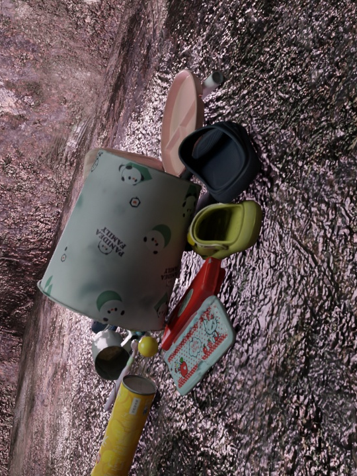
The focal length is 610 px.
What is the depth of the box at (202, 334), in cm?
96.1
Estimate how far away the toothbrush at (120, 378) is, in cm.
132.5
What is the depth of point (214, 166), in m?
0.924
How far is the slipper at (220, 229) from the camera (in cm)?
93.2
